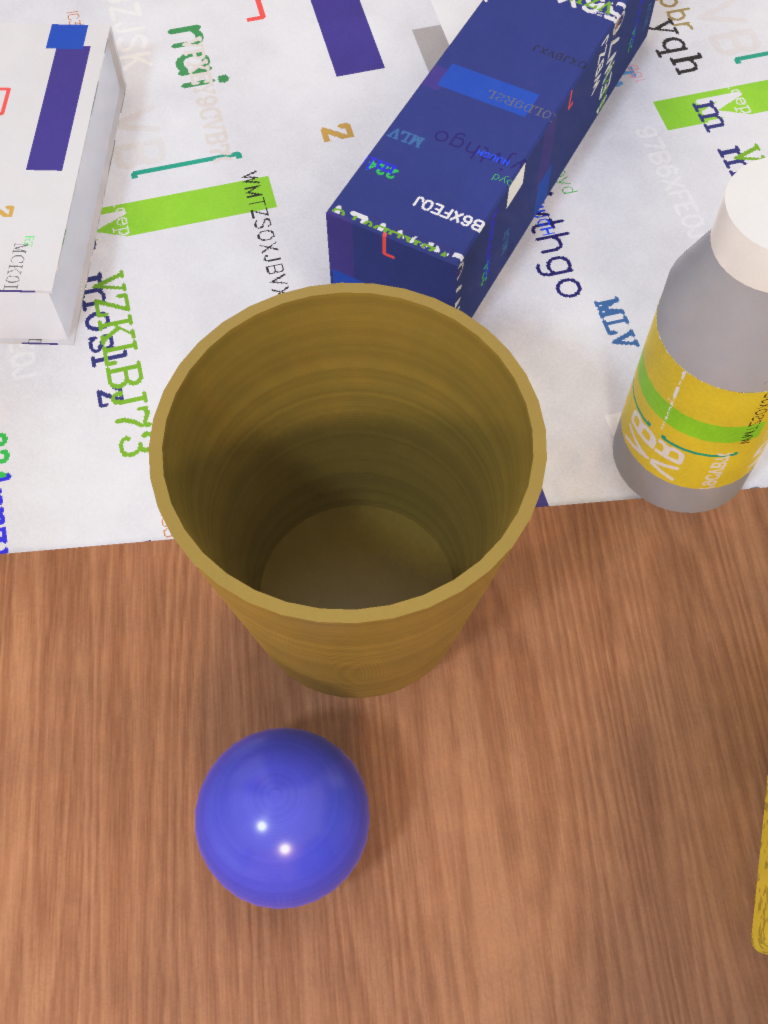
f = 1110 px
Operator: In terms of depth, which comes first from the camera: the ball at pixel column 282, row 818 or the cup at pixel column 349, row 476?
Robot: the ball
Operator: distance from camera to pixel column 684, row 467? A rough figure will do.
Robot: 32 cm
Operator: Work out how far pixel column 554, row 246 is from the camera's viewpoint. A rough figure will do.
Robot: 39 cm
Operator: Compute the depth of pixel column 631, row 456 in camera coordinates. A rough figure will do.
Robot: 33 cm
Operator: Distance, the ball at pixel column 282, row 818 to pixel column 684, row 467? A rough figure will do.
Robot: 15 cm
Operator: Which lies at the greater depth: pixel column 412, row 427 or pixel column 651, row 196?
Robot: pixel column 651, row 196
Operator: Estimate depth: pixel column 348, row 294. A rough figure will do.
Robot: 27 cm
